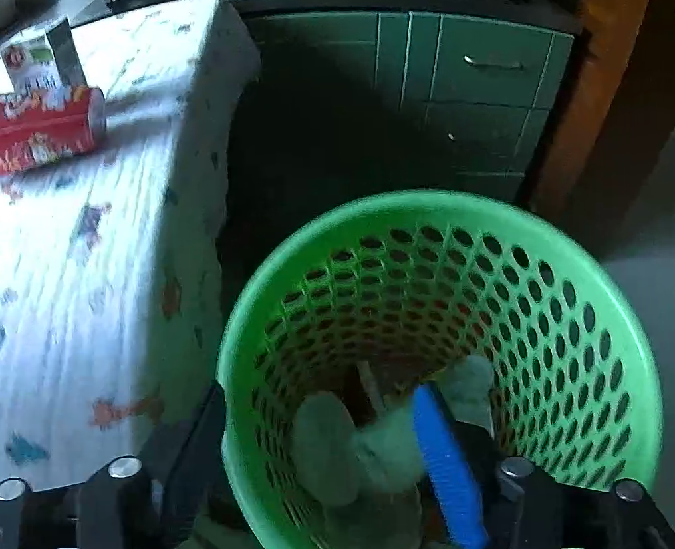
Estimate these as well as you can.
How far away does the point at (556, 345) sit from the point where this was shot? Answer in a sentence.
The estimated depth of the point at (556, 345) from the camera is 28.6 cm.
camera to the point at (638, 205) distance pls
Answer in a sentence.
Measured from the camera, the point at (638, 205) is 141.2 cm away.
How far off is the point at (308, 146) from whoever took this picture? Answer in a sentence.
The picture puts the point at (308, 146) at a depth of 89.3 cm.
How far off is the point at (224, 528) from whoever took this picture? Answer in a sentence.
The camera is separated from the point at (224, 528) by 23.3 cm.
